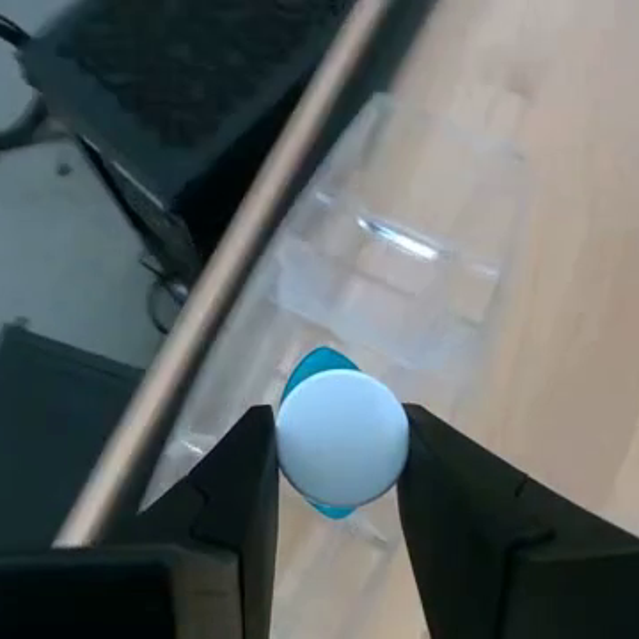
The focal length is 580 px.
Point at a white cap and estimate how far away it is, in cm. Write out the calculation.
Location: (341, 418)
Edges: (342, 370), (342, 504)
Size in the image = 504 − 370 = 134 px
Physical size ≈ 2.1 cm
Distance = focal length × physical size ÷ size in the image = 580 × 2.1 ÷ 134 = 9.1 cm
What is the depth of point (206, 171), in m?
0.554
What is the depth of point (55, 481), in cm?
55.2
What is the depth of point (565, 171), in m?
0.259
